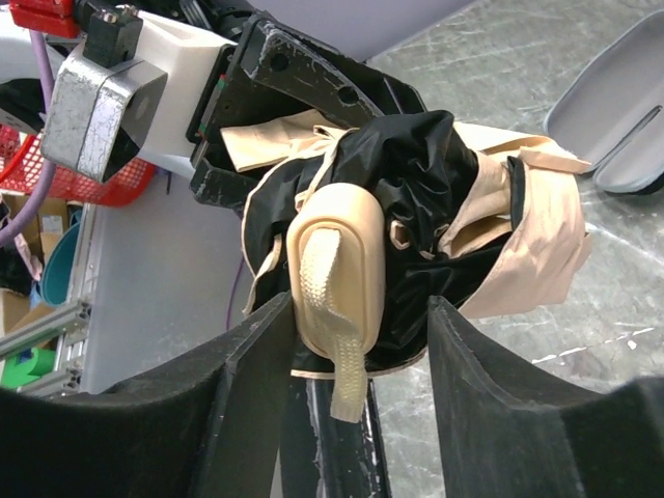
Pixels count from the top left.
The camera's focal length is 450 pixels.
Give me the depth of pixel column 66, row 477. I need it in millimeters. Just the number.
47
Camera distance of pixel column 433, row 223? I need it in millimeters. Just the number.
145
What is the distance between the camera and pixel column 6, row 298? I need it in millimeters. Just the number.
2357
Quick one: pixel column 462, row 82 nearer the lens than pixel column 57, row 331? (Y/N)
Y.
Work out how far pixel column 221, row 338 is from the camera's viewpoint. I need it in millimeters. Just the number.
106
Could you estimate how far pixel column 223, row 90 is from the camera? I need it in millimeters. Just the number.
198
